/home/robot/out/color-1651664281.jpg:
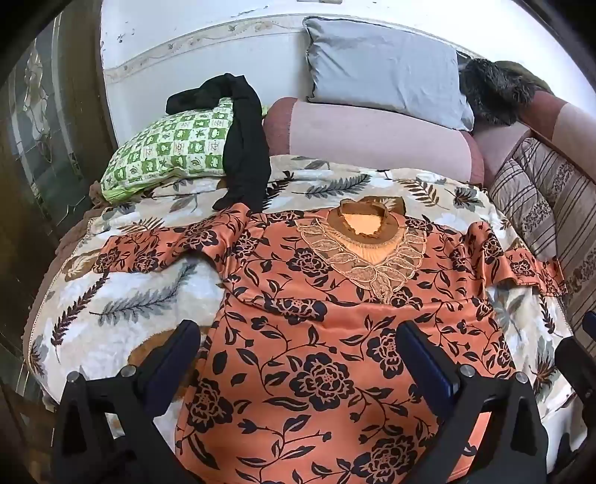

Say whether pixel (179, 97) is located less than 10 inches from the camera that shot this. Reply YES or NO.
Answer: NO.
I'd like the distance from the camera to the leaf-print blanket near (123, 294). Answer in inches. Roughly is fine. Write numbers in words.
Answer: Thirteen inches.
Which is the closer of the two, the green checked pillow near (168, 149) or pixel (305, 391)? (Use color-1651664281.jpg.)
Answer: Pixel (305, 391).
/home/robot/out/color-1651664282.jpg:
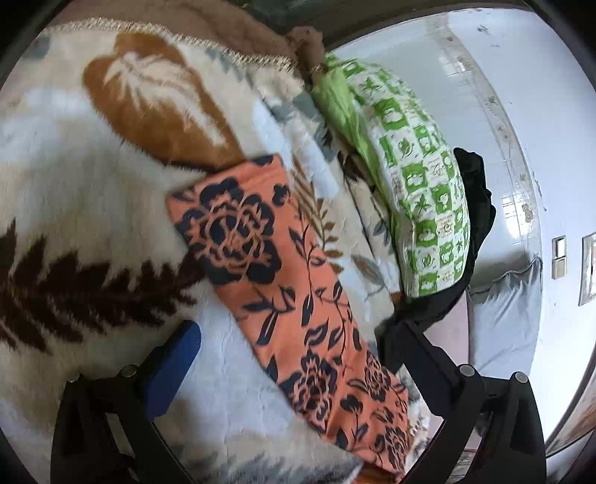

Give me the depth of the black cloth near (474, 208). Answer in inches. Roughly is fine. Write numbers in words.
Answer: Fifteen inches.
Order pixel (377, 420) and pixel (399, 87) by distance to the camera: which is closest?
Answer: Pixel (377, 420).
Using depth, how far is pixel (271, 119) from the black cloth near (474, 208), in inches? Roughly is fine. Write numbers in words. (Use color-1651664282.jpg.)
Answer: Seventeen inches.
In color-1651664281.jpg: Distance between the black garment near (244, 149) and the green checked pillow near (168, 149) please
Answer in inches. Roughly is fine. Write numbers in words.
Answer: Eight inches.
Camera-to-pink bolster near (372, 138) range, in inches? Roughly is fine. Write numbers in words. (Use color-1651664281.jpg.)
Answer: Twenty-three inches.
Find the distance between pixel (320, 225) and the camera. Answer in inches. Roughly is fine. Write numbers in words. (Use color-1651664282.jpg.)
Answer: Nine inches.
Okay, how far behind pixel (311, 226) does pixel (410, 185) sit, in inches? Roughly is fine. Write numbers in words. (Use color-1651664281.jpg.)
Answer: Five inches.
